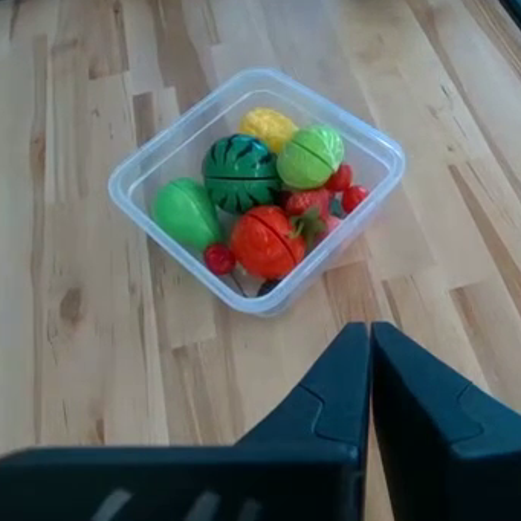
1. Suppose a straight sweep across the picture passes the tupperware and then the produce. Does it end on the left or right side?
Right
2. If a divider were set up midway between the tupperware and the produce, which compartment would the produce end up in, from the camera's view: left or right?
Right
